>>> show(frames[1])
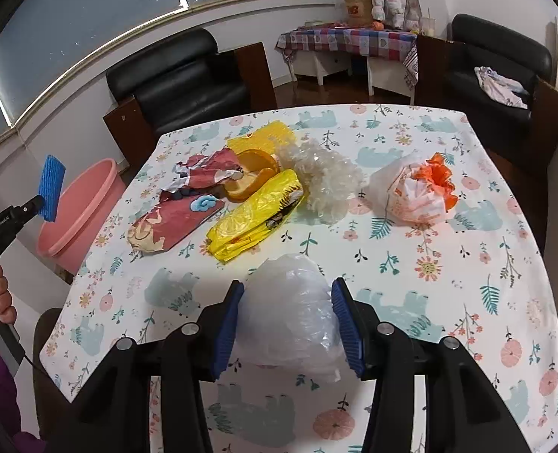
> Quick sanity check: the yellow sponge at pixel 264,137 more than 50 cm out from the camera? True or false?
false
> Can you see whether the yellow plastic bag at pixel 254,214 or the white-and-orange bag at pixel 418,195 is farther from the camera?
yellow plastic bag
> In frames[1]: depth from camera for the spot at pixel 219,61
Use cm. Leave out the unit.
109.8
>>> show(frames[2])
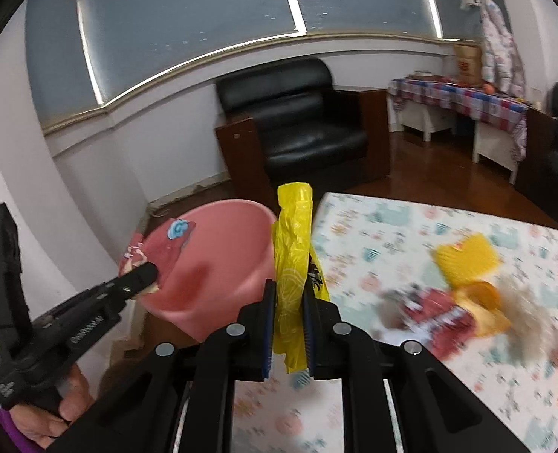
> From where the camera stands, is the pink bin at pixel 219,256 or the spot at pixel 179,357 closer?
spot at pixel 179,357
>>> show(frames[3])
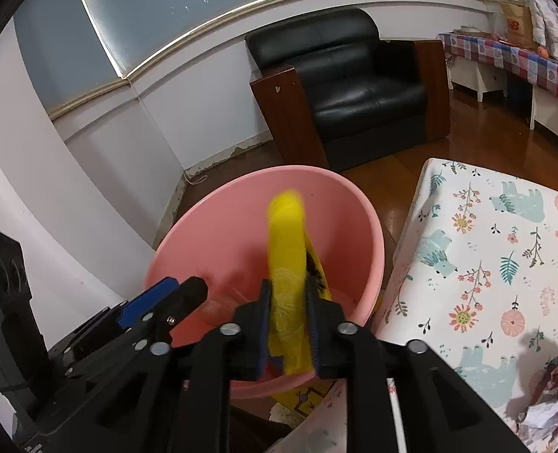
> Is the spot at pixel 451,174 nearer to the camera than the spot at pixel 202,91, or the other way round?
spot at pixel 451,174
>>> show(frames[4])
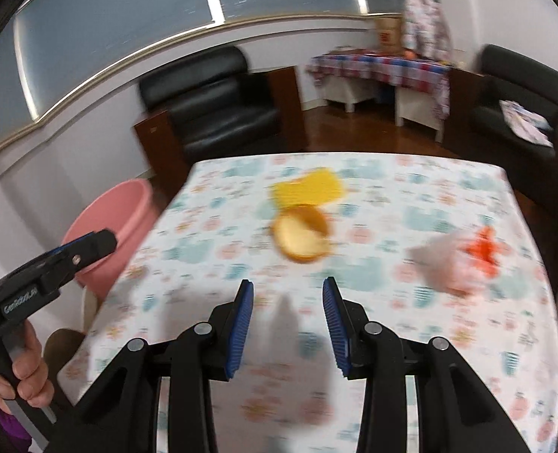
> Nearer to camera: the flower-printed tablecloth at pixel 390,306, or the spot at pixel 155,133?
flower-printed tablecloth at pixel 390,306
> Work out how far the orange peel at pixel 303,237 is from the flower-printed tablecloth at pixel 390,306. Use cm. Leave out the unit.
10.6
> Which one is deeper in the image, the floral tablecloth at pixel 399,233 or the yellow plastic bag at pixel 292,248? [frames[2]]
floral tablecloth
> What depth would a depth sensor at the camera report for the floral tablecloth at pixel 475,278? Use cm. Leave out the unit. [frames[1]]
12.2
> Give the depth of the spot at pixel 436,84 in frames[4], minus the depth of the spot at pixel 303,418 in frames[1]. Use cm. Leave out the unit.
85.7
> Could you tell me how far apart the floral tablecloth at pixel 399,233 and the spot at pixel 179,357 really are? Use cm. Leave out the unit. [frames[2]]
28.8
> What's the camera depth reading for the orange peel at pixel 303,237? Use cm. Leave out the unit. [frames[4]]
22.9
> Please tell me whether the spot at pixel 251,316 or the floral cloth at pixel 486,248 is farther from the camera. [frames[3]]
floral cloth at pixel 486,248
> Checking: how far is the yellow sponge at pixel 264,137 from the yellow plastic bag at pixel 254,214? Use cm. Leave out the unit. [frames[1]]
13.6
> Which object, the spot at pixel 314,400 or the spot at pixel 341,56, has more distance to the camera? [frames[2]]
spot at pixel 341,56
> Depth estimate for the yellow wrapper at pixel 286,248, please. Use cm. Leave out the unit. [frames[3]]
12.2
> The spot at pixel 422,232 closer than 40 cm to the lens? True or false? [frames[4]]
true
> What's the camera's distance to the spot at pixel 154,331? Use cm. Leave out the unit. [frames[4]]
19.0
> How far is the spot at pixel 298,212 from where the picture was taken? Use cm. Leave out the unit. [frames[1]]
20.1
